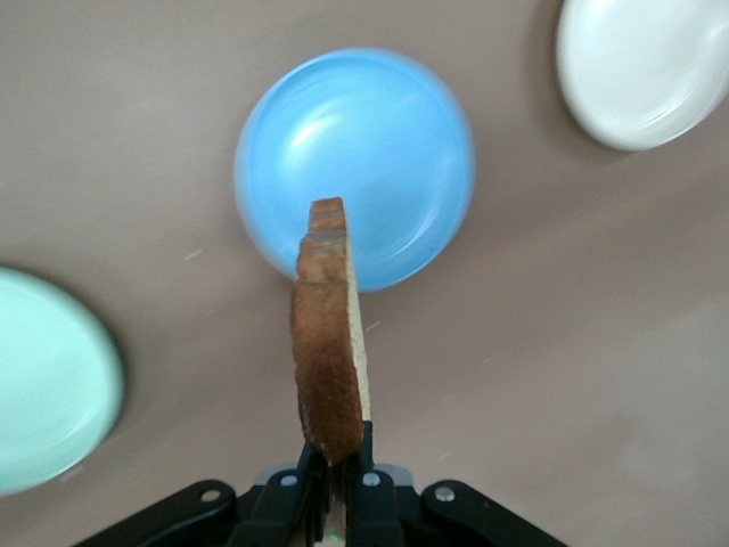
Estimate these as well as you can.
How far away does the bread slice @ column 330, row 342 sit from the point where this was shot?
11.6 centimetres
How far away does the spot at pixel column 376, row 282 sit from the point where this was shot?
40.8 centimetres
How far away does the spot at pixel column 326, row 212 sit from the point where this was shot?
16.5 centimetres
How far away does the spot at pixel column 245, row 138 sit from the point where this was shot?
36.1 centimetres
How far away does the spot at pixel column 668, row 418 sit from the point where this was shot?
58.2 centimetres
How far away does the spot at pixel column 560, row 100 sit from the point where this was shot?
42.0 centimetres
